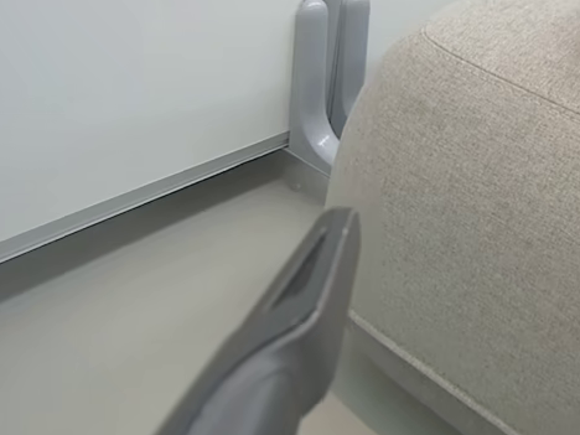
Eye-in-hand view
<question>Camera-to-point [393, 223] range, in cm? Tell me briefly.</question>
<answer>Maybe 39.8 cm.</answer>
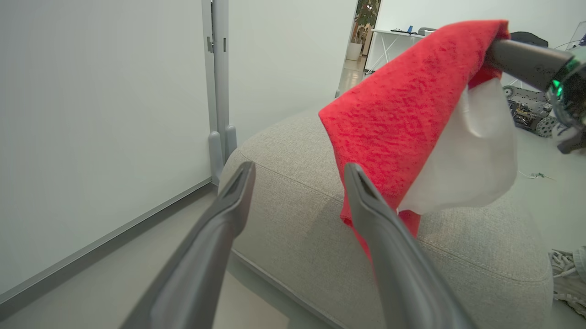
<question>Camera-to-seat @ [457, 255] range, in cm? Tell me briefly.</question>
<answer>Maybe 27.3 cm.</answer>
